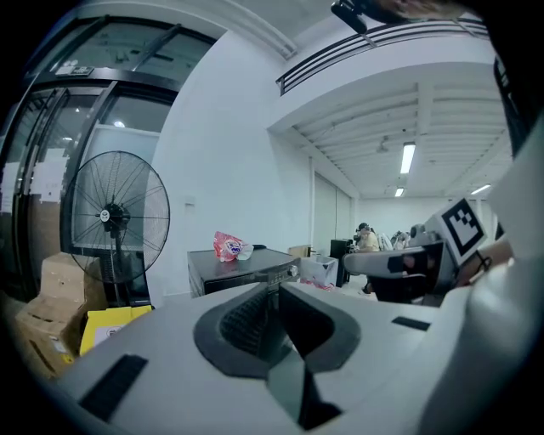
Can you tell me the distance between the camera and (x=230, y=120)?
3.993 feet

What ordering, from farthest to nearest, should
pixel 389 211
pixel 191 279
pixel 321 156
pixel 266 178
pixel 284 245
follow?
1. pixel 389 211
2. pixel 321 156
3. pixel 284 245
4. pixel 266 178
5. pixel 191 279

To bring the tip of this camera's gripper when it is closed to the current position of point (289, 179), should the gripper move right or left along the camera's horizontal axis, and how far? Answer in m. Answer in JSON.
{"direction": "right", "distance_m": 0.239}

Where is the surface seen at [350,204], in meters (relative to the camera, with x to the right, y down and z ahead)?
(3.148, -0.554, 4.738)

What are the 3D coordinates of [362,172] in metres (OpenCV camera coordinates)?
(2.585, -1.333, 3.156)

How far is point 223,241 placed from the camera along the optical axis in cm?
72.2

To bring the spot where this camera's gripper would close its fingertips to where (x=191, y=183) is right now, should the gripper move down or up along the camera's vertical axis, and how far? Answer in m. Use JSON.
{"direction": "up", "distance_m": 0.363}

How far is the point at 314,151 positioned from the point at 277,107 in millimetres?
1226

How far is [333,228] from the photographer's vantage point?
3.464 metres

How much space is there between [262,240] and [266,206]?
0.435 m

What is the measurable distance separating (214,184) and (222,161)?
25.9 centimetres

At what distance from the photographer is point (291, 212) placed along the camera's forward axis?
1.913 metres

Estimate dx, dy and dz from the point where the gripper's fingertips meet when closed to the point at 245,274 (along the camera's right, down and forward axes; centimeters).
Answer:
(-12.8, 19.0, 40.2)

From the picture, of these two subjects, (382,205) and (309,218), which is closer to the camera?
(309,218)

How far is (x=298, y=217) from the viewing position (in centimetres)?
205.4

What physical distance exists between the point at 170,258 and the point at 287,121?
79.13 inches

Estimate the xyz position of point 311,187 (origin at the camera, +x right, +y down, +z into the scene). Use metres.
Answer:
(0.725, -0.582, 2.339)

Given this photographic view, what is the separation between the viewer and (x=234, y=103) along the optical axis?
123.0 cm

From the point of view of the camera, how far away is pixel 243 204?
4.489 feet

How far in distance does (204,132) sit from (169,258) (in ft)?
3.982

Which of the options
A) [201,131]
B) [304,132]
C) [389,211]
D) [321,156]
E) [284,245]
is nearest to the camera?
[201,131]

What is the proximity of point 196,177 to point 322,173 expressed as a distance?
2.817 metres

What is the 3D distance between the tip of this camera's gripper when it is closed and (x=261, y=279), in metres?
0.507

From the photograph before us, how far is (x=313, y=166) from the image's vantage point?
2401 millimetres

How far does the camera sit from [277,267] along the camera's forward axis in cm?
63.5

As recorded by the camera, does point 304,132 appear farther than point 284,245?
Yes

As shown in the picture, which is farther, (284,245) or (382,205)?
(382,205)
